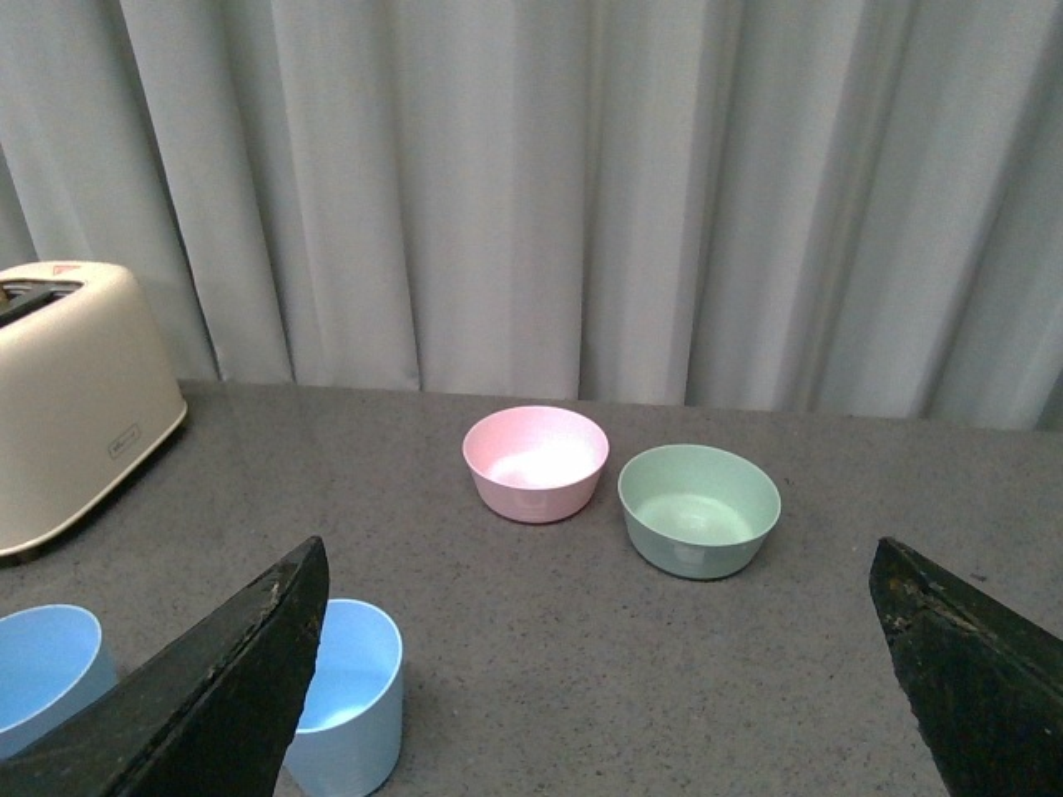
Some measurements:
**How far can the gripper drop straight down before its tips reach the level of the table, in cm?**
roughly 27.6 centimeters

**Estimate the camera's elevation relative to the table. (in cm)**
roughly 34.6 centimeters

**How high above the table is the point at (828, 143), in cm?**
roughly 25.9 centimeters

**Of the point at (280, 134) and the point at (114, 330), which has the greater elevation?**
the point at (280, 134)

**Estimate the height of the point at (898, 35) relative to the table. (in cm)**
roughly 33.9 centimeters

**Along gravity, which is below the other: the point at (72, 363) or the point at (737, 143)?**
the point at (72, 363)

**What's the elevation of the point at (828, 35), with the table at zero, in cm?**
roughly 33.9 centimeters

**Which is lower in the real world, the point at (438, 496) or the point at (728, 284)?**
the point at (438, 496)

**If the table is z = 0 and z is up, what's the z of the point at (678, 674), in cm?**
roughly 0.0 centimeters

